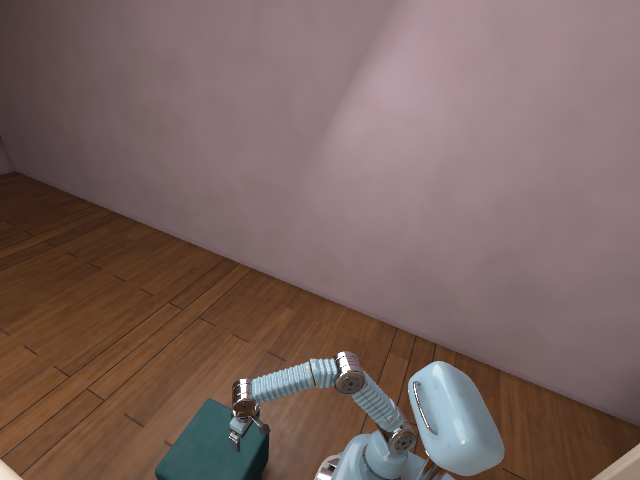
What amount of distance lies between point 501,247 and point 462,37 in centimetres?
98.4

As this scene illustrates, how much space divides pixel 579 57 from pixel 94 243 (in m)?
3.19

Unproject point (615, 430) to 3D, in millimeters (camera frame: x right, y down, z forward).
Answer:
(1586, 1022, 1704)

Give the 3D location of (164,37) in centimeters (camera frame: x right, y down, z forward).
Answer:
(-93.1, -121.2, 190.0)

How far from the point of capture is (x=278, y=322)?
2079mm

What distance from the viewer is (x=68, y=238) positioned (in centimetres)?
258.1

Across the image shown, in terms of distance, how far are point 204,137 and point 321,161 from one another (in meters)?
0.86

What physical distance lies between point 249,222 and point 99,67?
59.40 inches

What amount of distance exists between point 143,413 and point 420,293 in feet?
5.26

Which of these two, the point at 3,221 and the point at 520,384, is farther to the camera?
the point at 3,221

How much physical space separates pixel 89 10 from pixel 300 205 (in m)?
1.85

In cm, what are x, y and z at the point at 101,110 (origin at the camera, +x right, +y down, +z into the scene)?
(-167.3, -99.2, 243.1)

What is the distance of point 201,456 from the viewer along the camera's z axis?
3.779ft

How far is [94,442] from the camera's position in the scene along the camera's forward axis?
1396mm

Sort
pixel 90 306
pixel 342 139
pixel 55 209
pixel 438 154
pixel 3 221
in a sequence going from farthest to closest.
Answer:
pixel 55 209 → pixel 3 221 → pixel 90 306 → pixel 342 139 → pixel 438 154

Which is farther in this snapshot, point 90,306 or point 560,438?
point 90,306

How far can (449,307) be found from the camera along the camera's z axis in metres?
1.91

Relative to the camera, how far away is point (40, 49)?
7.914ft

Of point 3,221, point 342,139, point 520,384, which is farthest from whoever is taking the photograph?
point 3,221

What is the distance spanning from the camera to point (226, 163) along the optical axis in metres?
2.14

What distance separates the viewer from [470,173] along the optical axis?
1.52 m

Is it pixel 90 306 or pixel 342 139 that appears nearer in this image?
pixel 342 139

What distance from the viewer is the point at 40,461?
1.32m
